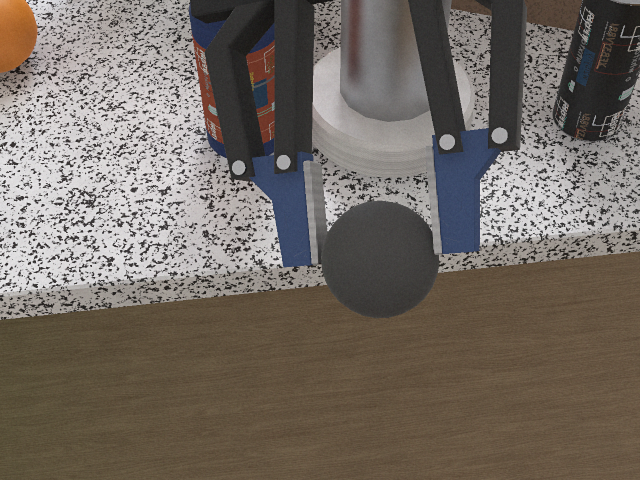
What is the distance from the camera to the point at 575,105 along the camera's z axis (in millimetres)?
655

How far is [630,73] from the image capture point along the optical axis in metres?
0.625

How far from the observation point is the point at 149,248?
61.5 centimetres

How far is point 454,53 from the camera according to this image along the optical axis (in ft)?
2.456

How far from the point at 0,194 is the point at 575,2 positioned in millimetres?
496

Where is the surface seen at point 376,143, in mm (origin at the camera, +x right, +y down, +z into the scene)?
(41, -70, 631)

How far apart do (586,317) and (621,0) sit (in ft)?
3.825

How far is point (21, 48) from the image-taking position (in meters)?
0.709

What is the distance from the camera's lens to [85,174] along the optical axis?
661mm

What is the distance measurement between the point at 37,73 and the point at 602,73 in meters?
0.454

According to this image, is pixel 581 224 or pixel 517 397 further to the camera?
pixel 517 397

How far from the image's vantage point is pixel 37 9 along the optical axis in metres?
0.792

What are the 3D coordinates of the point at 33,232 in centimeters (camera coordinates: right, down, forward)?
(-20.5, -0.5, 62.5)

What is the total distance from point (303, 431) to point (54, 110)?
93.7 cm

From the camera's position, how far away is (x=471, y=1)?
30.56 inches

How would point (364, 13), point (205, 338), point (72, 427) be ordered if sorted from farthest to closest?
point (205, 338) → point (72, 427) → point (364, 13)

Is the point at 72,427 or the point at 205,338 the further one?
the point at 205,338
